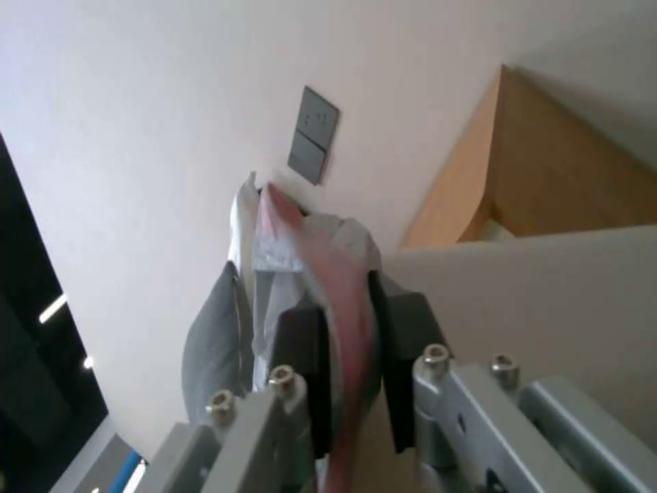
the surface at <383, 96> z-depth	0.7 m
depth at the surface at <112, 235>	1.5 m
the surface at <157, 169> / the surface at <383, 96> distance	0.8 m
